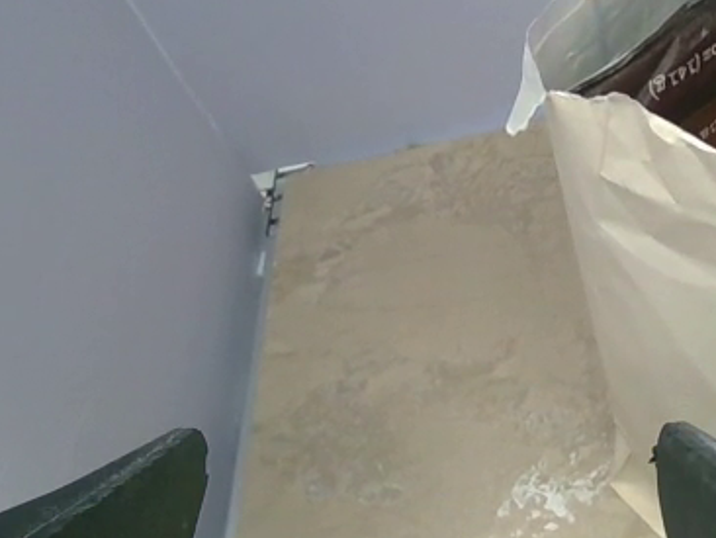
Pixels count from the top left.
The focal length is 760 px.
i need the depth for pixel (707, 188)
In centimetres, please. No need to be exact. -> 23 cm
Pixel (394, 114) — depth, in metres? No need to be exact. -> 0.70 m
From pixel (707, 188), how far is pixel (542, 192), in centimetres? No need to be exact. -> 38 cm
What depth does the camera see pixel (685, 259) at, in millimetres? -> 261 mm
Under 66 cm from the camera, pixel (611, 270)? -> yes
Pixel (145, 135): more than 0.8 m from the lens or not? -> no
